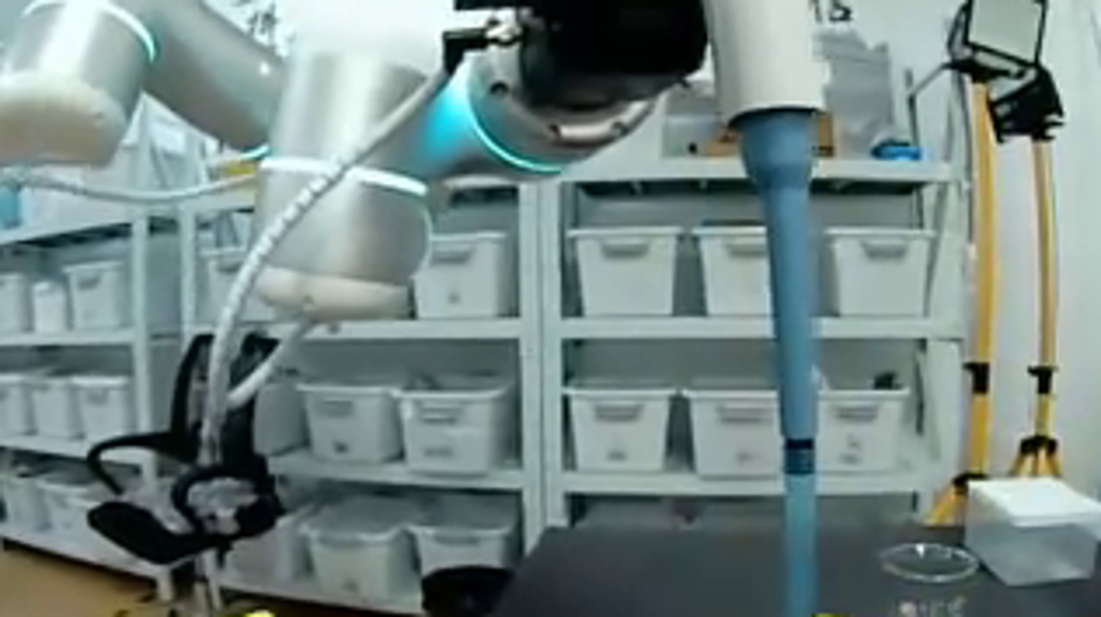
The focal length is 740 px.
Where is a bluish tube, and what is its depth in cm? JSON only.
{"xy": [778, 137], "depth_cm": 15.9}
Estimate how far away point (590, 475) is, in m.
1.988
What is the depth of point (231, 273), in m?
2.101
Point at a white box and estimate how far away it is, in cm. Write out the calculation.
Pixel: (628, 266)
Opposite edges: (580, 271), (674, 271)
Apparent span = 674 − 580 = 94 px
Actual span ≈ 24.8 cm
Depth = focal length × actual span / apparent span = 740 × 24.8 / 94 = 195.2 cm
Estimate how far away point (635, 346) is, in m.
2.309
